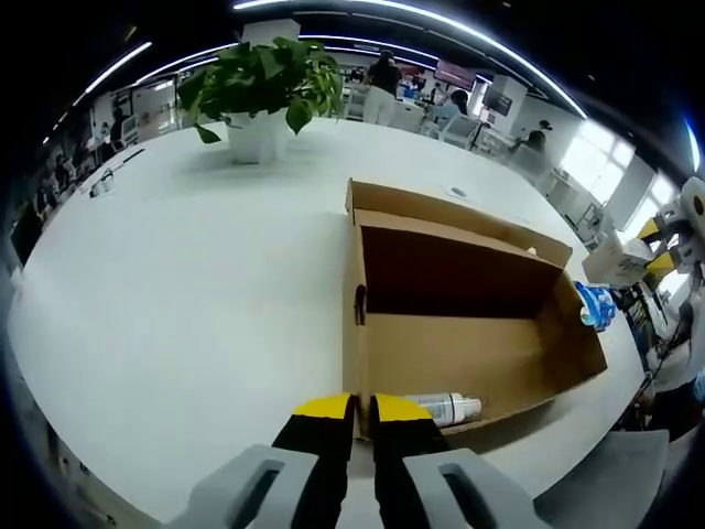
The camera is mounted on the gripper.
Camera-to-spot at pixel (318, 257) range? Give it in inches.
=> roughly 11 inches
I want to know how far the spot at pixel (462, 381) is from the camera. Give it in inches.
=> roughly 8 inches
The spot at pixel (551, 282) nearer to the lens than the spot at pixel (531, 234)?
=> yep
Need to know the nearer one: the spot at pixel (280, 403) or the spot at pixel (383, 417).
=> the spot at pixel (383, 417)
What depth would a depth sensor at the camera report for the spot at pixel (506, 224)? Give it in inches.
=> roughly 14 inches
